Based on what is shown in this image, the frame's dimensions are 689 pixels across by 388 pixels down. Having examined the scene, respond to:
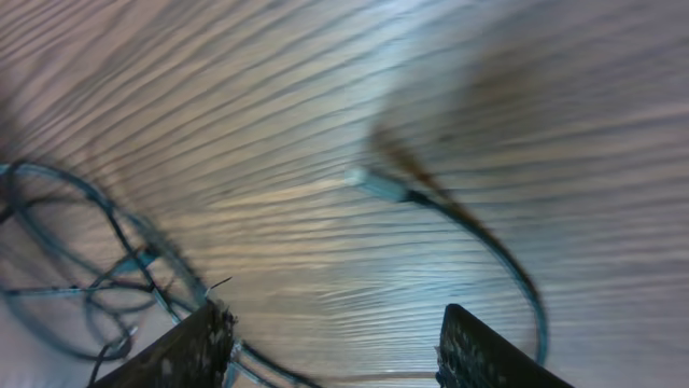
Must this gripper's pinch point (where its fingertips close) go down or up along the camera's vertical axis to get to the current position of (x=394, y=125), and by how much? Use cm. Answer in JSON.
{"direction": "up", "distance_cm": 6.7}

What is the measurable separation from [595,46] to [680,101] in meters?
0.039

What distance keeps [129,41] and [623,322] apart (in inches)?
11.93

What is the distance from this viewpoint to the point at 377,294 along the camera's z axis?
214 millimetres

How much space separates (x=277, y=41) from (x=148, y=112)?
9.8 cm

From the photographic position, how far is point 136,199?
0.243 m

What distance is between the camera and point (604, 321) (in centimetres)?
17.9

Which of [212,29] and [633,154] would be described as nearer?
[633,154]

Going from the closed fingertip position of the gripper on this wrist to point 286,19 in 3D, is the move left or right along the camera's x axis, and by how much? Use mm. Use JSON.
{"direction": "left", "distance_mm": 26}

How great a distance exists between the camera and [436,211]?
181mm

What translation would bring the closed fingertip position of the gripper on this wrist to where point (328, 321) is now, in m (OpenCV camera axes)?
(-0.008, 0.052, 0.140)

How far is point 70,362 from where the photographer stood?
1.216 ft

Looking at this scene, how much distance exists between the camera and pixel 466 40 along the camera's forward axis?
14.7cm

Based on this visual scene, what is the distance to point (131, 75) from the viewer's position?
20.3 cm

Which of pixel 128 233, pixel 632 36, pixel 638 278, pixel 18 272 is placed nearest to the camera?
pixel 632 36

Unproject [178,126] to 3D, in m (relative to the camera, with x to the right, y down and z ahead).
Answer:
(-0.097, -0.039, 0.207)

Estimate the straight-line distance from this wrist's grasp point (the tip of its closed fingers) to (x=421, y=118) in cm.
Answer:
10.6

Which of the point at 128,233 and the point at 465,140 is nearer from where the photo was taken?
the point at 465,140

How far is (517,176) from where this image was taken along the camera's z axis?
16.3 cm

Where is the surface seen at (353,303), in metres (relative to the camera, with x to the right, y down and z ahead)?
(0.008, 0.071, 0.222)

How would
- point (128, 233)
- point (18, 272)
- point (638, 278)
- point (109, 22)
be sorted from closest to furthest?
1. point (638, 278)
2. point (109, 22)
3. point (128, 233)
4. point (18, 272)

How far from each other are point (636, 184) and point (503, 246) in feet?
0.202

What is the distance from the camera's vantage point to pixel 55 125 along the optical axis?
237mm

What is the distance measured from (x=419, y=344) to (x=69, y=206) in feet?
0.907

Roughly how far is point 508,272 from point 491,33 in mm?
117

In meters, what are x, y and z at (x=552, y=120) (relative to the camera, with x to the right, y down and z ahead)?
(0.091, -0.031, 0.149)

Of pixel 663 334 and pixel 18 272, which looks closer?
pixel 663 334
